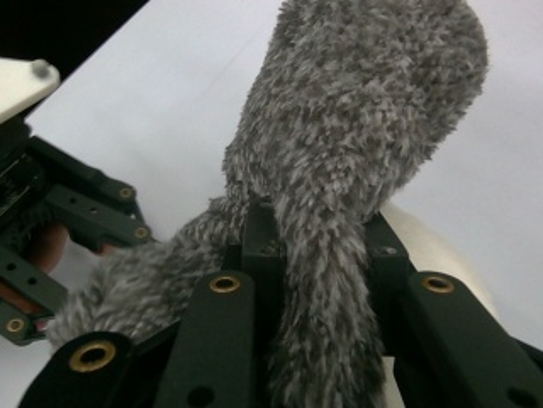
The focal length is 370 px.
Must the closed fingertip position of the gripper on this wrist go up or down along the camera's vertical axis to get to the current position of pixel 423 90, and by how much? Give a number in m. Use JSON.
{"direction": "up", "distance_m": 0.033}

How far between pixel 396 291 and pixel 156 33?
0.340m

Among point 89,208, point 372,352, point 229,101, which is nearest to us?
point 372,352

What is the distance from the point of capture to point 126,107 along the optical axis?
31.7 centimetres

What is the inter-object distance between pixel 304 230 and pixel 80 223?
134 millimetres

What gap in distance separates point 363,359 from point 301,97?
2.34 inches

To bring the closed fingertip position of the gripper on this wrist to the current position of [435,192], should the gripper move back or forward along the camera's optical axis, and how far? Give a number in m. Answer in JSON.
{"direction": "forward", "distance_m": 0.095}

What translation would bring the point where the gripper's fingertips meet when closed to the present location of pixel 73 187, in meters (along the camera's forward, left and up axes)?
(0.063, 0.104, 0.014)

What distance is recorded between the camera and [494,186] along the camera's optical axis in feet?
0.649

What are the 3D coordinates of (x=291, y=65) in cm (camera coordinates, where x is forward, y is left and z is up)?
(9.3, -0.5, 3.5)

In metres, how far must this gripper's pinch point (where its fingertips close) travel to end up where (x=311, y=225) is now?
0.034

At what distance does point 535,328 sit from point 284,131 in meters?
0.163

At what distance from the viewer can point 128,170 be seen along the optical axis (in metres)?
0.291

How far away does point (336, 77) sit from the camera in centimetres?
8.7

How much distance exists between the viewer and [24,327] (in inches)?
5.64

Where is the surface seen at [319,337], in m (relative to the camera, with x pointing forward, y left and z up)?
(0.070, -0.009, -0.025)

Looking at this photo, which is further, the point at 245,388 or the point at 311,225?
the point at 311,225

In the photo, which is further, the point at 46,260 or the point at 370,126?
the point at 46,260

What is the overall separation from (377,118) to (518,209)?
0.152m

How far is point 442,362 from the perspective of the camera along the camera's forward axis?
54mm

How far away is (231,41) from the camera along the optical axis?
30.5 cm

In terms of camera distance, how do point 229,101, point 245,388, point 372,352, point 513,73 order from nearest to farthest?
1. point 245,388
2. point 372,352
3. point 513,73
4. point 229,101

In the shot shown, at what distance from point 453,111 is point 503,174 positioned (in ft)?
0.448

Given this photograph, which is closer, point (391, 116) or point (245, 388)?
point (245, 388)

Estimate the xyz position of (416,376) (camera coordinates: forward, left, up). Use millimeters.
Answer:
(65, -26, -31)

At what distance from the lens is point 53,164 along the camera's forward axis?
0.551 ft

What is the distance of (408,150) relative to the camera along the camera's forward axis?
8.4 centimetres
